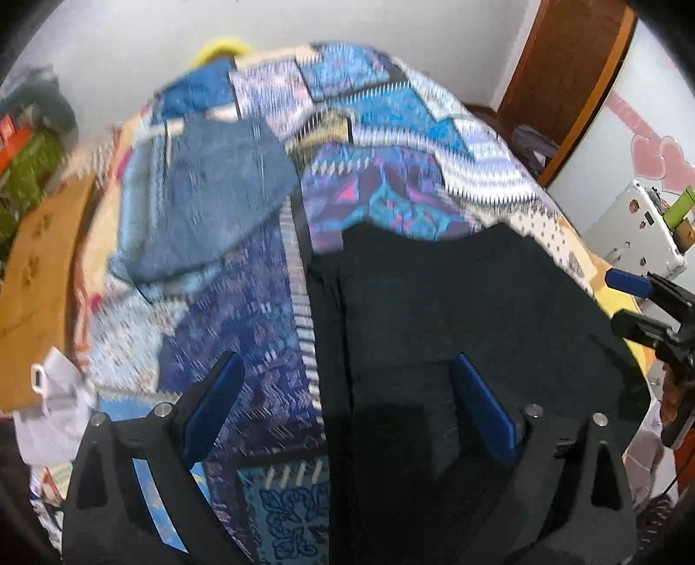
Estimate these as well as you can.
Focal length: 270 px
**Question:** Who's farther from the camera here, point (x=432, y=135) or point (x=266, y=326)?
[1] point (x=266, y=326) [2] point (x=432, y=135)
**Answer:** [2]

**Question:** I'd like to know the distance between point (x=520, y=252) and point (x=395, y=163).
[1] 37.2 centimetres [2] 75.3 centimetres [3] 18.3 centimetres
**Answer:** [3]

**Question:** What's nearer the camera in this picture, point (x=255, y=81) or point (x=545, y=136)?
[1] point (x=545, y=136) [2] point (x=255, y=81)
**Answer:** [2]

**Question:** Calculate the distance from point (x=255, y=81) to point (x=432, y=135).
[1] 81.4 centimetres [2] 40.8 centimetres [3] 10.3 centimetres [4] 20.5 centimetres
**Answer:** [2]

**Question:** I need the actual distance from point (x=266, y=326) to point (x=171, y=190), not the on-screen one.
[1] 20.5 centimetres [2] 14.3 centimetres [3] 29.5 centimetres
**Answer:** [3]

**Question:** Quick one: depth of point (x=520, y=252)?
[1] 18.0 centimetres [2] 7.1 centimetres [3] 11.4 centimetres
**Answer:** [1]

